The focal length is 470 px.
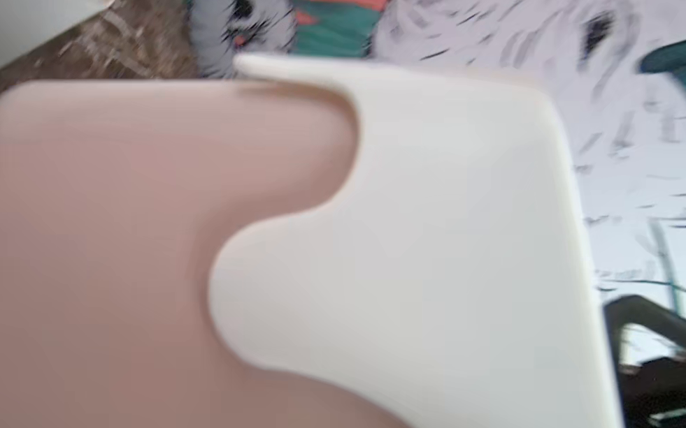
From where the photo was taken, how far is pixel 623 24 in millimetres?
625

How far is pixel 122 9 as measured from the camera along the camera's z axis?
54.9cm

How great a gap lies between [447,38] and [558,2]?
0.116 m

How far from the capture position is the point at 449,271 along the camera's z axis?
0.062 m

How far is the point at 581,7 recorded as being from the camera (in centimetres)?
63.6

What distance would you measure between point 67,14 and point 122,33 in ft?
1.129

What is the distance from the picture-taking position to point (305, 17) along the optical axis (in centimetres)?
72.4

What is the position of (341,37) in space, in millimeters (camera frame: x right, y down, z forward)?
(-12, -225, 709)

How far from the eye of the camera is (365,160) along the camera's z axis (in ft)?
0.212

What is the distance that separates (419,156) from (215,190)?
2.7 centimetres

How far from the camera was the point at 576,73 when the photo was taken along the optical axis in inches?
25.03

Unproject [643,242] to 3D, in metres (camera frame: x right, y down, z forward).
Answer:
(0.319, 0.037, 0.613)

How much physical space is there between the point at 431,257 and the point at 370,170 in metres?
0.013

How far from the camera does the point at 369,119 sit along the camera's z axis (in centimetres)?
6.7

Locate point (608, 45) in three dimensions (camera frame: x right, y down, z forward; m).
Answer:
(0.276, -0.165, 0.628)

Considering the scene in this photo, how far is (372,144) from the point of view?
2.57 inches
